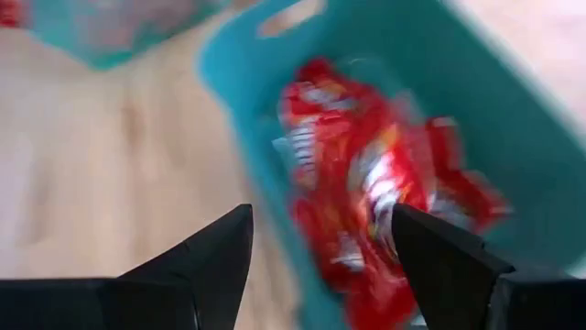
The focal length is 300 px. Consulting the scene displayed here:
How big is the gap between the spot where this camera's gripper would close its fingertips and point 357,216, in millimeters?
68

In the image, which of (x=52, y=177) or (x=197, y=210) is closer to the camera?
(x=197, y=210)

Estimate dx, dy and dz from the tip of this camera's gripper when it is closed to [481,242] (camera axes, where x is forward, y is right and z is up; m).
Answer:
(-0.035, 0.035, -0.001)

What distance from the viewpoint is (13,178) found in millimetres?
300

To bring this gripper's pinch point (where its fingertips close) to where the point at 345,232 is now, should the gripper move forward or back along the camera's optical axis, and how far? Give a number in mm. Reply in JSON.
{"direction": "forward", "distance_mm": 64}

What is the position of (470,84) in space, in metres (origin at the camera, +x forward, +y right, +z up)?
(0.168, 0.097, 0.045)

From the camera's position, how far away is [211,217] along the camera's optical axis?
0.236 metres

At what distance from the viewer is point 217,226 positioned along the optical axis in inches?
3.32

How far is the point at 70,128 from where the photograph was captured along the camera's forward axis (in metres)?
0.306

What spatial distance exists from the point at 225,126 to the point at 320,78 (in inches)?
3.64

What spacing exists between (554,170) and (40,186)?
40.1cm

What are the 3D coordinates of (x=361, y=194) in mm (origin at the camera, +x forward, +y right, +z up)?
(174, 36, -17)

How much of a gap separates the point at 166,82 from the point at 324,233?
0.227 metres

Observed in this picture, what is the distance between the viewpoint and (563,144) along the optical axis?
13.0 cm

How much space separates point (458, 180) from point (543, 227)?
0.176 ft

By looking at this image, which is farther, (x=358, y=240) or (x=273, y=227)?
(x=273, y=227)

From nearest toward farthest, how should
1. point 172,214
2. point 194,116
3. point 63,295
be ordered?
point 63,295 → point 172,214 → point 194,116

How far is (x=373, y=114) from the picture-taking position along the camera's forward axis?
0.201 m

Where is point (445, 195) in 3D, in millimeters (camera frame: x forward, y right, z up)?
(185, 92, -19)

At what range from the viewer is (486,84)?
0.514 feet

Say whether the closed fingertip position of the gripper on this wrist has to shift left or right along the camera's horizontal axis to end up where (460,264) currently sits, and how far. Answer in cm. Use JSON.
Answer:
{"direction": "right", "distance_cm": 2.7}

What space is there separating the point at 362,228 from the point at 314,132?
0.073 m

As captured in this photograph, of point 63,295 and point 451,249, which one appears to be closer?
point 63,295

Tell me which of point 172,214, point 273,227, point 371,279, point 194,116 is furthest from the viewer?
point 194,116

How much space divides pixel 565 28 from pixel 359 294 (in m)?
0.249

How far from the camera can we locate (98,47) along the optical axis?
11.65 inches

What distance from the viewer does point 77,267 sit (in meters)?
0.248
